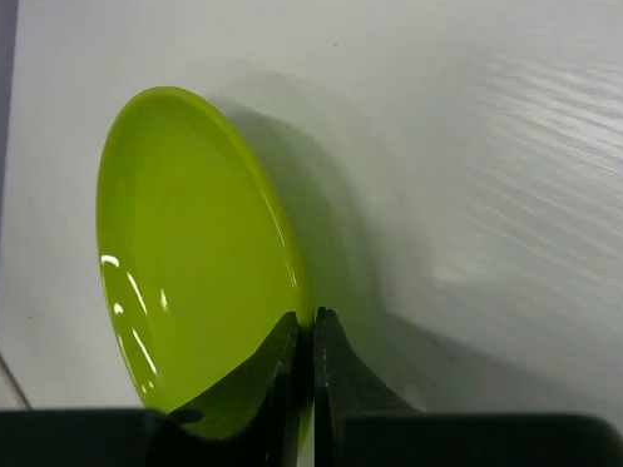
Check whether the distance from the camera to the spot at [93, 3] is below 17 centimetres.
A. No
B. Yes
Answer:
A
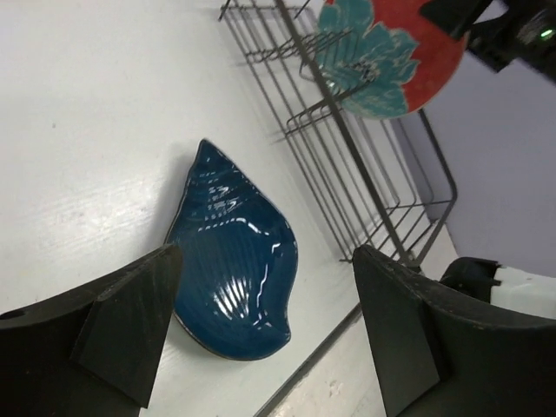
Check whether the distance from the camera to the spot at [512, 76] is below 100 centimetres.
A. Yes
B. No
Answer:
A
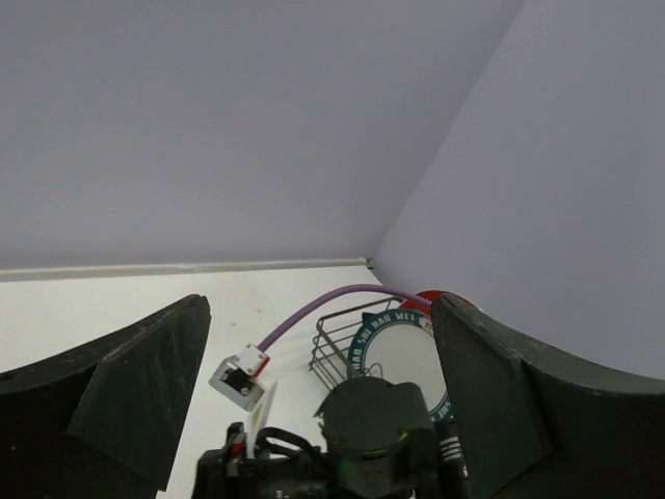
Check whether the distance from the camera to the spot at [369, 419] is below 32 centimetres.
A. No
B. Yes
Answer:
B
